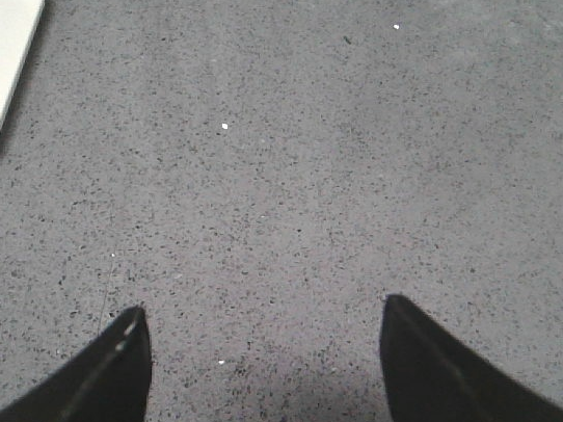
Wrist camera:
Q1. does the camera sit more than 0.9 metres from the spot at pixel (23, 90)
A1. No.

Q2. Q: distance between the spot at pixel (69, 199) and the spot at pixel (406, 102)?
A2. 0.274 metres.

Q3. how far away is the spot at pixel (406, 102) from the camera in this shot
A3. 0.428 metres.

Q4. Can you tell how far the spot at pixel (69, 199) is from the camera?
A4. 0.338 metres.

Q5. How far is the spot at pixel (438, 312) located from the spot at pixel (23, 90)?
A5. 0.337 metres.

